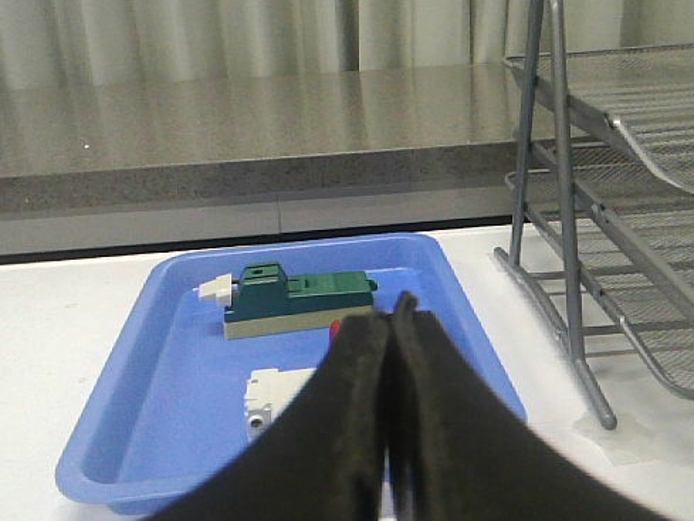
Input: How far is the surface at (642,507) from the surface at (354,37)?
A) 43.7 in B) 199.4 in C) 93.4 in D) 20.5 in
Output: A)
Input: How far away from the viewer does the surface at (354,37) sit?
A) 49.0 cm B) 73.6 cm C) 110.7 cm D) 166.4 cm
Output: C)
